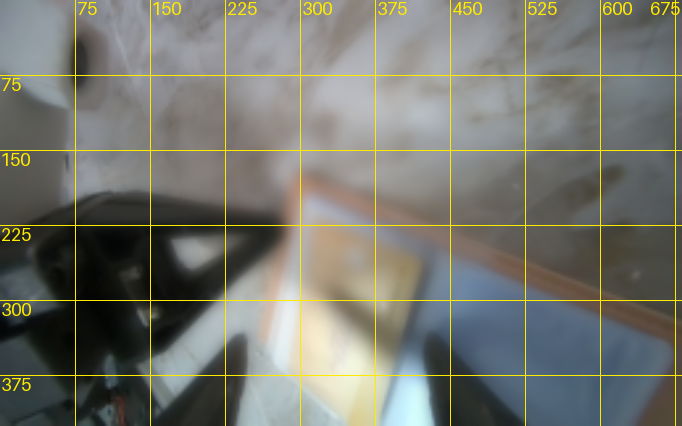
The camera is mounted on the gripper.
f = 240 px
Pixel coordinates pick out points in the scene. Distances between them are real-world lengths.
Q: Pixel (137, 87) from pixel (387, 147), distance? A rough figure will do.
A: 28 centimeters.
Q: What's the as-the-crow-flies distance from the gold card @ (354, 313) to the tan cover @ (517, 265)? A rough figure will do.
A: 7 centimeters.
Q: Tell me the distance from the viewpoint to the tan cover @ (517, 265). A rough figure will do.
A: 9 centimeters.
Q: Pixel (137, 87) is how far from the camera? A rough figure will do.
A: 25 centimeters.
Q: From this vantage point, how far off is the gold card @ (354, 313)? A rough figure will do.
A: 11 centimeters.
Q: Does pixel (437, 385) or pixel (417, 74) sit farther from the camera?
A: Pixel (417, 74).
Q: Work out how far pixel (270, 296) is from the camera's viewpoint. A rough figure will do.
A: 15 centimeters.
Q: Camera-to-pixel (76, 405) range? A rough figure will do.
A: 9 centimeters.
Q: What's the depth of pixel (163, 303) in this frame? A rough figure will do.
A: 11 centimeters.
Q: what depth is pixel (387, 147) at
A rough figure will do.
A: 11 centimeters.
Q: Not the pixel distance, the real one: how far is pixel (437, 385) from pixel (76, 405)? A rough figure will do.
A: 13 centimeters.
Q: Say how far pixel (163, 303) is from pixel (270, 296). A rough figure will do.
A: 6 centimeters.
